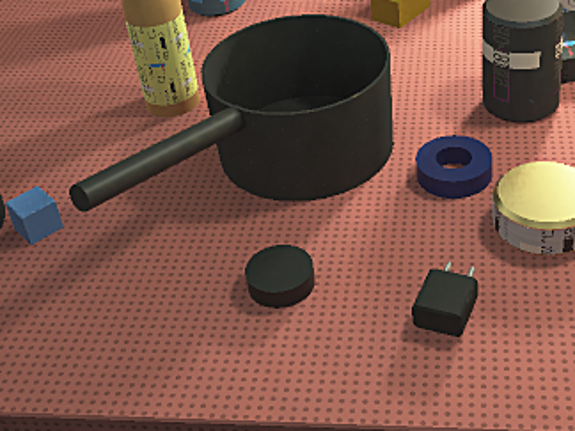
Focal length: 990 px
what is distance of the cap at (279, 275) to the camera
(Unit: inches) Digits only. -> 30.9
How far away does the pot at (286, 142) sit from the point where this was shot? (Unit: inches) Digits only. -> 32.9
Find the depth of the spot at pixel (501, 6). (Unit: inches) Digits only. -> 34.8
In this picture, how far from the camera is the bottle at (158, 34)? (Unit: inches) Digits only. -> 37.2
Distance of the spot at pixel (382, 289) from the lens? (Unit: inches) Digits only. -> 30.9
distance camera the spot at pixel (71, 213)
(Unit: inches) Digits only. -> 35.6
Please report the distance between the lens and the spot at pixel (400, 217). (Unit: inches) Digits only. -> 33.3
